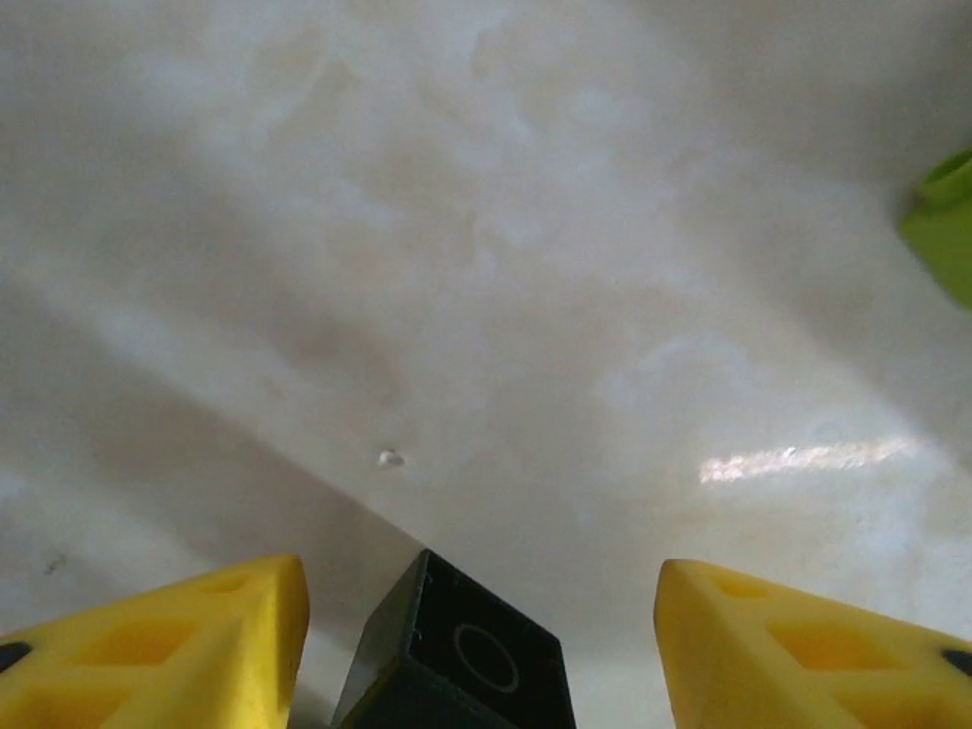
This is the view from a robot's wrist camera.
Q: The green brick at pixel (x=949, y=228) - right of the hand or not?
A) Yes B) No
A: A)
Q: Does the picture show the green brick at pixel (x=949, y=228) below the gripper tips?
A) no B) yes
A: A)
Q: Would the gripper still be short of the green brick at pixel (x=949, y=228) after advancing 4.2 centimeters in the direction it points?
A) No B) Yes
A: A)
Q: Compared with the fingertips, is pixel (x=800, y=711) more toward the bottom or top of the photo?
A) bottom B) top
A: A)
